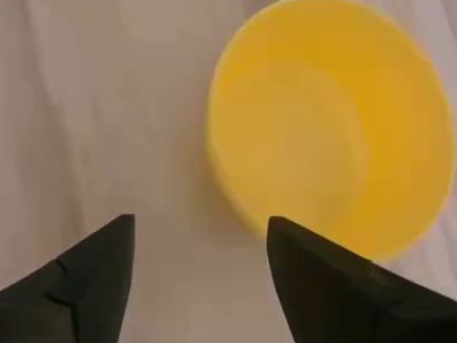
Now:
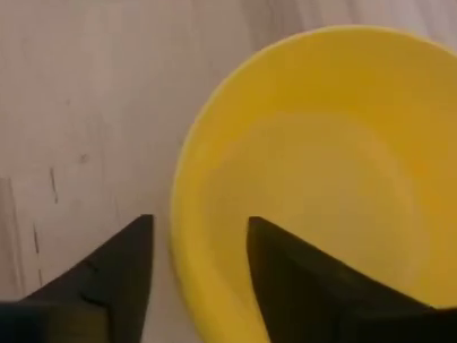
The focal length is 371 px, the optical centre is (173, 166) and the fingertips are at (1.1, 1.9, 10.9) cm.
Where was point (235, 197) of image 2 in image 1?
[240, 134]
